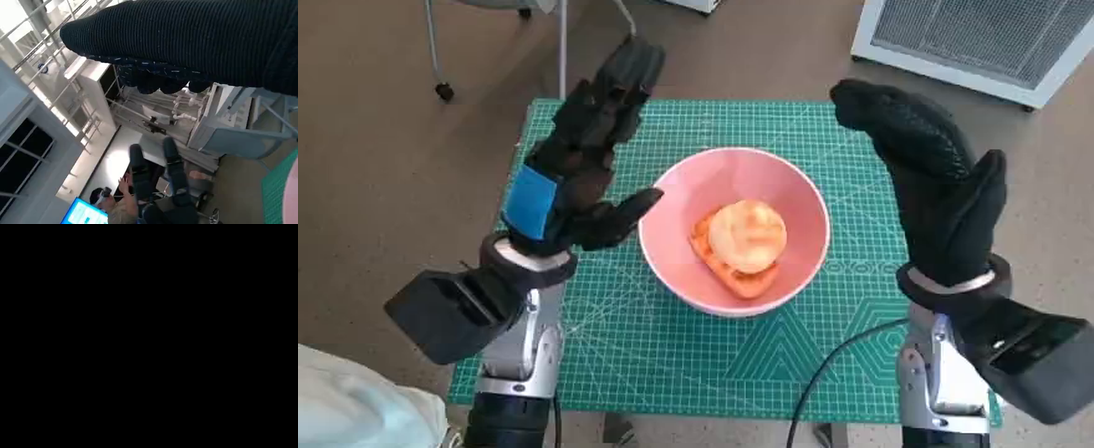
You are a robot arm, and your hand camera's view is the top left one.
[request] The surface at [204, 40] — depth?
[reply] Approximately 63 millimeters
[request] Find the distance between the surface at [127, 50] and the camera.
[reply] Approximately 75 millimeters
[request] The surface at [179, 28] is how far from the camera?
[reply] Approximately 65 millimeters
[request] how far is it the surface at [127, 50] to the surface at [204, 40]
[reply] Approximately 30 millimeters
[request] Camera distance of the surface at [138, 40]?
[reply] Approximately 71 millimeters
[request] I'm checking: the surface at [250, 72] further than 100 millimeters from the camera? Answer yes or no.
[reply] No
